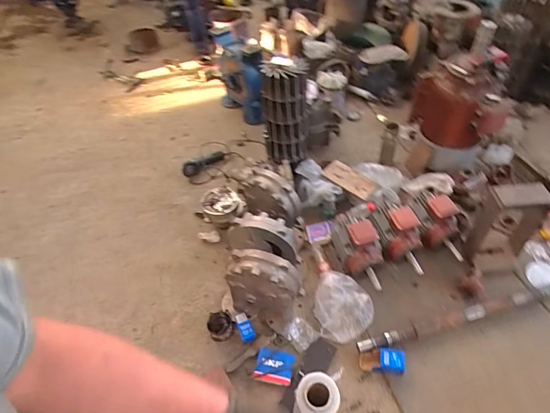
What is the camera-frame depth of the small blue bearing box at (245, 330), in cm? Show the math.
Opposite edges: (238, 313), (251, 342)
True size across the view ≈ 13.0 cm
Size in the image = sqrt((251 - 238)^2 + (342 - 313)^2) = 32 px
Focal length ≈ 380 px
Distance = focal length * true size / size in the image = 380 * 13.0 / 32 = 154.4 cm
